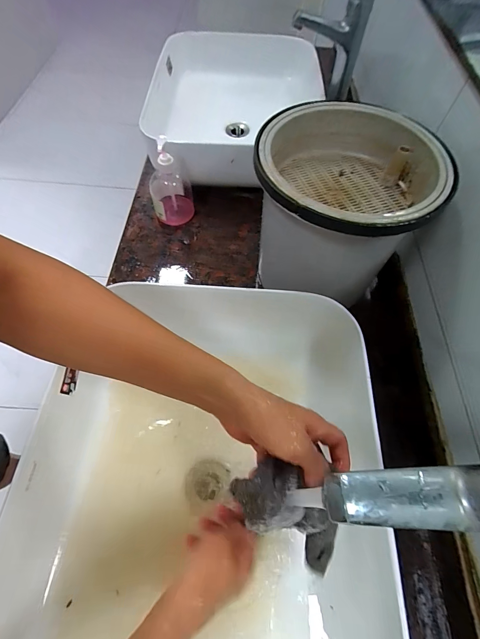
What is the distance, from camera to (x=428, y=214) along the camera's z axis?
14.61 inches

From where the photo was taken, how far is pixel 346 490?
0.714 feet

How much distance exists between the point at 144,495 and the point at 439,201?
20.60 inches

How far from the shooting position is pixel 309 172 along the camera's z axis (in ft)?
1.665

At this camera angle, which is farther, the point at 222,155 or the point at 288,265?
the point at 222,155

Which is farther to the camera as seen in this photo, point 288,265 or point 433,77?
point 433,77

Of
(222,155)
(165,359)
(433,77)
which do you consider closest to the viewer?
(165,359)

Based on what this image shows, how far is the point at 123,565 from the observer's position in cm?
36.9

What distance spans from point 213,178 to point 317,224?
0.405 meters

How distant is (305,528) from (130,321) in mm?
249

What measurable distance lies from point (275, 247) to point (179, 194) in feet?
0.950

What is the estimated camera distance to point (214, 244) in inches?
26.32

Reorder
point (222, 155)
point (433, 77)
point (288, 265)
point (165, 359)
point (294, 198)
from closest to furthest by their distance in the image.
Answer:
point (165, 359)
point (294, 198)
point (288, 265)
point (222, 155)
point (433, 77)

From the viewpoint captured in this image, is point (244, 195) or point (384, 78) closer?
point (244, 195)

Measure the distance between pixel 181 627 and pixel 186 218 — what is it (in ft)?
2.138

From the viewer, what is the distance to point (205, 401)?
0.927 ft

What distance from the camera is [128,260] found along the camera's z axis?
63.2cm

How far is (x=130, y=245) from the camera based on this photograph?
657mm

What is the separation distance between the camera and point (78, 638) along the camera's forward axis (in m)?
0.321

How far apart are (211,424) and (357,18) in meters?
0.855

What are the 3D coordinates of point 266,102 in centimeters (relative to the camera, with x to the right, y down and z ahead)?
(8.3, -67.7, 97.4)

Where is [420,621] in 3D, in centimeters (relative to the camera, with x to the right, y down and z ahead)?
(21.9, 36.8, 38.0)

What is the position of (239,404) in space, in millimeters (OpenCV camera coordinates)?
(-1, 74, 272)
